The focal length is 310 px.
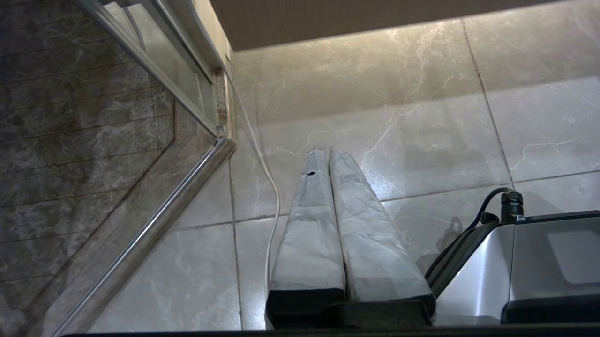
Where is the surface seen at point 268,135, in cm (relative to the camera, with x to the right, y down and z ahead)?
(-6.0, -9.2, 68.1)

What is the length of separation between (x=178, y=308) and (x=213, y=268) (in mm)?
97

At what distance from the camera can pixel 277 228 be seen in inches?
24.34

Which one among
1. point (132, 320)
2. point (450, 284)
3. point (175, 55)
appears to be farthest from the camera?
point (132, 320)

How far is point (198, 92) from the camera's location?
1.883ft

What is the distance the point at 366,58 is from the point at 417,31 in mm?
141

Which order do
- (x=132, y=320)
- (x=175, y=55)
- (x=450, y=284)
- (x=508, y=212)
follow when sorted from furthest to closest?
1. (x=132, y=320)
2. (x=175, y=55)
3. (x=508, y=212)
4. (x=450, y=284)

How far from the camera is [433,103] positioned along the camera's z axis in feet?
2.171

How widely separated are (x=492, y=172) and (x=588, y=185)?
7.11 inches

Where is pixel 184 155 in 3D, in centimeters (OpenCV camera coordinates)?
(-23.3, -4.7, 64.3)

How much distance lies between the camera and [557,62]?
25.81 inches

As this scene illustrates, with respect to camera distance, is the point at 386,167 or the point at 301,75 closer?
the point at 386,167

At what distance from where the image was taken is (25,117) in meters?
0.704

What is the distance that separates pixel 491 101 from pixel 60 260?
3.156 ft

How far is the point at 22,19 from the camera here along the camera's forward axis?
2.519 ft

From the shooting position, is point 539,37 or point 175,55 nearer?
point 175,55

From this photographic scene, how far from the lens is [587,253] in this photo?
349 mm

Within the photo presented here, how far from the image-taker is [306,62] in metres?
0.717

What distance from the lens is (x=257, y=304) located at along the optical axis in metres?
0.579

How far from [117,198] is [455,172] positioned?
2.308 ft

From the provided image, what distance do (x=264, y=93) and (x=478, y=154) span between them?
48.8 centimetres

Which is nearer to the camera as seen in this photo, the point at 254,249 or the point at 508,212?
the point at 508,212

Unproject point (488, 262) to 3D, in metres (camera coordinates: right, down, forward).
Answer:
(0.229, 0.101, 0.354)
